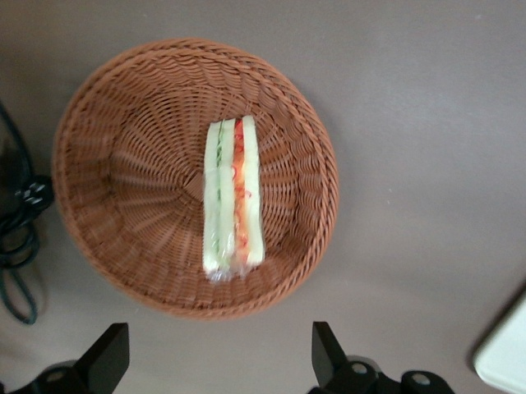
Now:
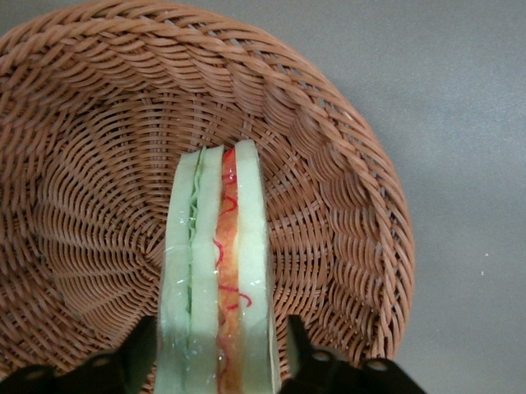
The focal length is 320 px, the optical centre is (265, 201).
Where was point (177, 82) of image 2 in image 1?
[209, 81]
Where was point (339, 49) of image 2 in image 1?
[303, 65]
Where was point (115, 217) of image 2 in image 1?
[165, 162]
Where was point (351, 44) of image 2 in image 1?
[309, 62]
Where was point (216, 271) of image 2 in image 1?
[233, 181]
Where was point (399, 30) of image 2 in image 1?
[336, 56]
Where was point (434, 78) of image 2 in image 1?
[356, 83]
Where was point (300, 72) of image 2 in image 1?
[278, 79]
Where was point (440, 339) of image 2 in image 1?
[364, 245]
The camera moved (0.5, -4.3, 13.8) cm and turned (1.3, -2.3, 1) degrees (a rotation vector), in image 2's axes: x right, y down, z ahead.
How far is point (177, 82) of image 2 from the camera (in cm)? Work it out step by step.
Same point in image 1: (209, 81)
Lens distortion: small
Without the rotation = (209, 81) rotated by (-1.3, 2.3, -1) degrees = (221, 91)
Parallax in x = 221 - 177 = 44 px
Pixels from centre = 221 - 265 = -44 px
Depth = (focal length * move right - pixels from centre * move ahead) / parallax = (320 * 0.5 - (-44) * 13.8) / 44 = (160 - (-607.2)) / 44 = 767.2 / 44 = 17.4 cm
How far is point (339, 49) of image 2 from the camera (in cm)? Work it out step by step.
Same point in image 1: (303, 65)
Lens distortion: small
Without the rotation = (303, 65) rotated by (-1.3, 2.3, -1) degrees = (313, 72)
Parallax in x = 313 - 339 = -26 px
Pixels from centre = 313 - 265 = 48 px
Depth = (focal length * move right - pixels from centre * move ahead) / parallax = (320 * 0.5 - 48 * 13.8) / (-26) = (160 - 662.4) / (-26) = -502.4 / (-26) = 19.3 cm
